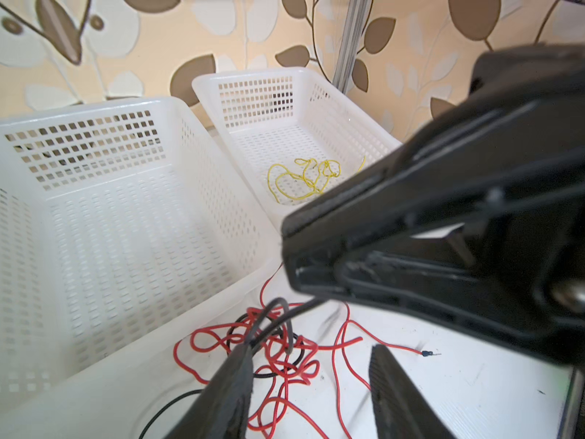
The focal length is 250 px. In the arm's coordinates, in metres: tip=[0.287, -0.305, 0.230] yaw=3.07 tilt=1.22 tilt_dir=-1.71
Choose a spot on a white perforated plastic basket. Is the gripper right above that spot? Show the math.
White perforated plastic basket: at (116, 226)
Where the gripper would land: (310, 360)
Error right in the picture: about -0.245 m
Error up in the picture: about 0.208 m
Picture right, in the arm's axes = (cos(yaw), sin(yaw)) = (cos(3.07), sin(3.07)) = (-0.997, 0.072)
Picture up, in the arm's axes = (-sin(yaw), cos(yaw)) = (-0.072, -0.997)
Move = error right * picture right + error up * picture up = -0.245 * (-0.997, 0.072) + 0.208 * (-0.072, -0.997) = (0.229, -0.225) m
Goal = tip + move = (0.287, -0.305) + (0.229, -0.225) = (0.516, -0.530) m
Distance to move = sqrt(0.229^2 + (-0.225)^2) = 0.321 m
Lined up (within 0.02 m)? 0.321 >= 0.02, so no
